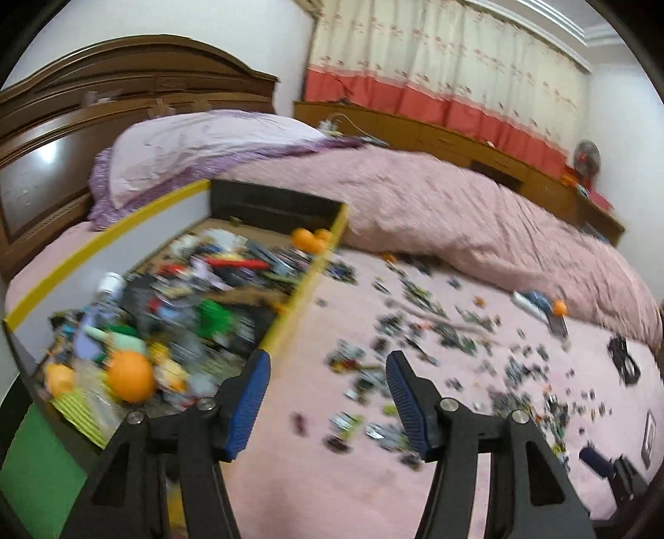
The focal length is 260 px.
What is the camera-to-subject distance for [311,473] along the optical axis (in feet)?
0.578

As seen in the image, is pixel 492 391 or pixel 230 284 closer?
pixel 230 284

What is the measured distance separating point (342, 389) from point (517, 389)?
244 mm

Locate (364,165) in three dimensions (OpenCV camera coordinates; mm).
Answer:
(90, -293, 561)

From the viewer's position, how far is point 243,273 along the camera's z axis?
23.7cm

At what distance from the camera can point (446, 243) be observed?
1.436 feet

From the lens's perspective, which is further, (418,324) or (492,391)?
(418,324)

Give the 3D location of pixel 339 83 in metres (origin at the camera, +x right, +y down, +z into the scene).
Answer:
(0.118, -1.936, 1.864)

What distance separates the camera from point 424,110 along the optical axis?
1.878m

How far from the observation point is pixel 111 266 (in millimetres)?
291

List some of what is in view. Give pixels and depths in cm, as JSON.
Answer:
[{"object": "white jar", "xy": [110, 284], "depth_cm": 26.2}, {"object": "yellow-rimmed box", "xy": [299, 299], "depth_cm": 22.9}, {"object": "large orange ball", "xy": [131, 382], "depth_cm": 12.7}]

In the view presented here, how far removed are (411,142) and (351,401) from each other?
226.3 cm

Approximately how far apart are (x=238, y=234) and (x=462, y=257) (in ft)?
1.461

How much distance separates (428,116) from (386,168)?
205.2 centimetres

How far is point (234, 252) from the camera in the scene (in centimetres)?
26.5

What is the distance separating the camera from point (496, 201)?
0.558 m

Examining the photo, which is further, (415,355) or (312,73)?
(312,73)

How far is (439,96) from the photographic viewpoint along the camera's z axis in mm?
1757
